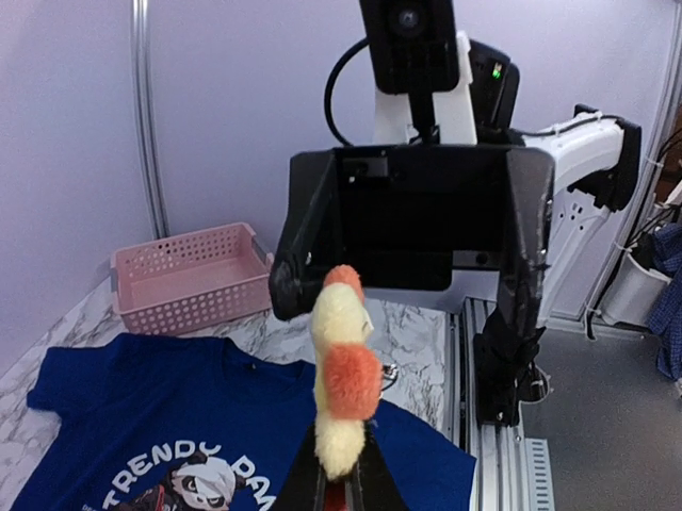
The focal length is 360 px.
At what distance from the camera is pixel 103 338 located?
0.540 metres

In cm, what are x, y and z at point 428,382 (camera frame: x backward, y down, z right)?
(-52.7, 20.6, 14.2)

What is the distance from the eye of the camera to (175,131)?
2.353ft

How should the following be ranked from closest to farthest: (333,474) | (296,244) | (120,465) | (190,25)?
1. (333,474)
2. (296,244)
3. (120,465)
4. (190,25)

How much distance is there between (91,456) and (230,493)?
0.654 feet

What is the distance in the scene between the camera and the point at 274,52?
589 millimetres

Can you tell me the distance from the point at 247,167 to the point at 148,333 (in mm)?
381

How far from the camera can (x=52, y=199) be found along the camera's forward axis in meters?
0.511

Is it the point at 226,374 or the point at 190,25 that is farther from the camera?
the point at 190,25

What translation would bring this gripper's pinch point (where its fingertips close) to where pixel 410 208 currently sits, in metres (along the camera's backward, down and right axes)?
(-0.067, -0.071, 0.033)

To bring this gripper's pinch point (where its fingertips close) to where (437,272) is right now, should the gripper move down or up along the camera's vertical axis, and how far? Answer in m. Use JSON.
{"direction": "up", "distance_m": 0.042}

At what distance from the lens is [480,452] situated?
0.431 meters

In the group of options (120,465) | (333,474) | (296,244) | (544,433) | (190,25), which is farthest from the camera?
(190,25)

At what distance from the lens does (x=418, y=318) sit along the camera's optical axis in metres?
0.659

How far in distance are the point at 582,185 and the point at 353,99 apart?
1.314ft

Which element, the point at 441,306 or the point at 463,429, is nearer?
the point at 463,429

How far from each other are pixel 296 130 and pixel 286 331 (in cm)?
36.8

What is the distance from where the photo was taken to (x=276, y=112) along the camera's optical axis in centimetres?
64.7

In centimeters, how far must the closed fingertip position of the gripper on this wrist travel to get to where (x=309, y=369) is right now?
44.8

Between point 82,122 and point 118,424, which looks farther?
point 82,122

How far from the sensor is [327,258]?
0.157 meters

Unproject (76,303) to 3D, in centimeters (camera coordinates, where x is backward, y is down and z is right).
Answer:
(-60.0, 10.9, -52.8)

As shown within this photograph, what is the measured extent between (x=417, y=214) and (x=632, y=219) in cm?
66.1

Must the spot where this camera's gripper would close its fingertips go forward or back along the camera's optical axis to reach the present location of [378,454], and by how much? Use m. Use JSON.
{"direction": "back", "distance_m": 0.018}

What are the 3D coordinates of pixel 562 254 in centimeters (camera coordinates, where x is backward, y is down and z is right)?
(-41.4, 0.7, 29.4)

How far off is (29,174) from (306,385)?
57.6 centimetres

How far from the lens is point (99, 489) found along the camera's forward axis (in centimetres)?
31.5
